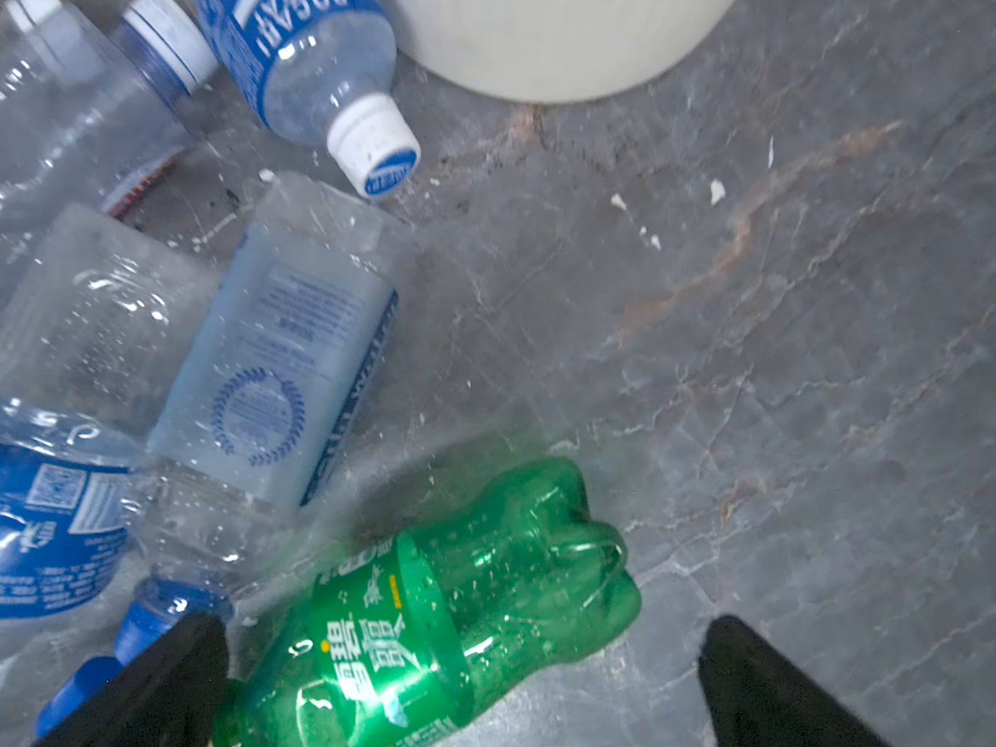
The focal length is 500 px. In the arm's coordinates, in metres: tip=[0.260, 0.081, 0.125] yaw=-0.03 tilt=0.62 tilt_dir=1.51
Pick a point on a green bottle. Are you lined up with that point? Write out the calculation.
Green bottle: at (497, 594)
Going straight down, the gripper lands at: (454, 558)
Offset right in the image ~ 0.013 m
Offset up in the image ~ -0.009 m
Image right, in the arm's axes = (cos(yaw), sin(yaw)) = (cos(-0.03), sin(-0.03)) = (1.000, -0.030)
Image up, in the arm's axes = (-sin(yaw), cos(yaw)) = (0.030, 1.000)
Move = offset right * image right + offset up * image up = 0.013 * (1.000, -0.030) + (-0.009) * (0.030, 1.000) = (0.013, -0.009) m
New position = tip + move = (0.260, 0.081) + (0.013, -0.009) = (0.273, 0.072) m
Length of the move = sqrt(0.013**2 + (-0.009)**2) = 0.016 m
Lined up (within 0.02 m)? 0.016 < 0.02, so yes
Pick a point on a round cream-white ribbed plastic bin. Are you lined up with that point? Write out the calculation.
Round cream-white ribbed plastic bin: at (551, 7)
Going straight down, the gripper lands at: (454, 558)
Offset right in the image ~ 0.035 m
Offset up in the image ~ 0.178 m
Image right, in the arm's axes = (cos(yaw), sin(yaw)) = (cos(-0.03), sin(-0.03)) = (1.000, -0.030)
Image up, in the arm's axes = (-sin(yaw), cos(yaw)) = (0.030, 1.000)
Move = offset right * image right + offset up * image up = 0.035 * (1.000, -0.030) + 0.178 * (0.030, 1.000) = (0.040, 0.177) m
New position = tip + move = (0.260, 0.081) + (0.040, 0.177) = (0.300, 0.258) m
Length of the move = sqrt(0.040**2 + 0.177**2) = 0.181 m
Lined up (within 0.02 m)? 0.181 >= 0.02, so no
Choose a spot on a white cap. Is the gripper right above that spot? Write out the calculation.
White cap: at (373, 145)
Going straight down, the gripper lands at: (454, 558)
Offset right in the image ~ -0.029 m
Offset up in the image ~ 0.134 m
Image right, in the arm's axes = (cos(yaw), sin(yaw)) = (cos(-0.03), sin(-0.03)) = (1.000, -0.030)
Image up, in the arm's axes = (-sin(yaw), cos(yaw)) = (0.030, 1.000)
Move = offset right * image right + offset up * image up = -0.029 * (1.000, -0.030) + 0.134 * (0.030, 1.000) = (-0.025, 0.135) m
New position = tip + move = (0.260, 0.081) + (-0.025, 0.135) = (0.235, 0.216) m
Length of the move = sqrt((-0.025)**2 + 0.135**2) = 0.137 m
Lined up (within 0.02 m)? 0.137 >= 0.02, so no
